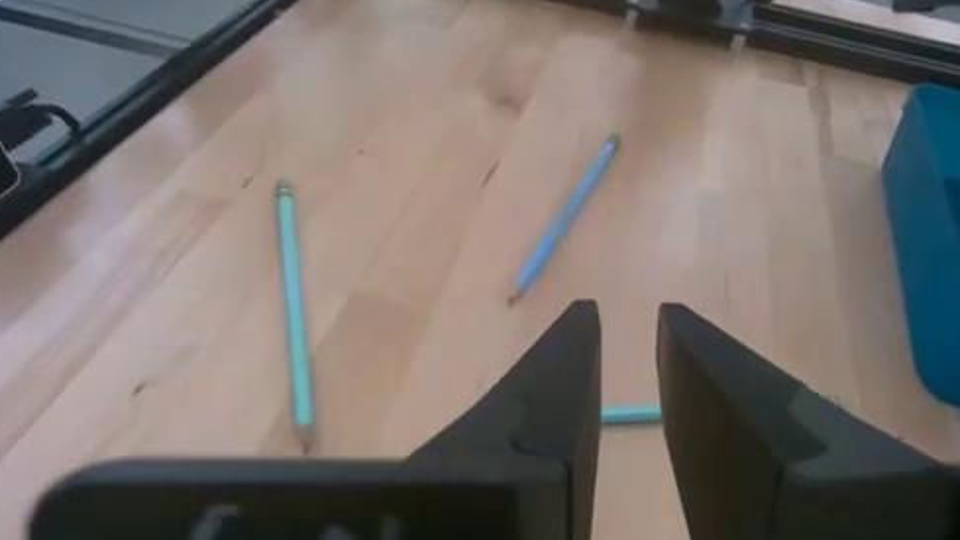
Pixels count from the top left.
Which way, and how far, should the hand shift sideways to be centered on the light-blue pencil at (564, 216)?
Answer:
1.2 cm left
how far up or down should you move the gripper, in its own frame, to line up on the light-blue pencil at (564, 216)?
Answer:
7.4 cm down
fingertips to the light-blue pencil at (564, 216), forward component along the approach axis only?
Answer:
About 29.0 cm
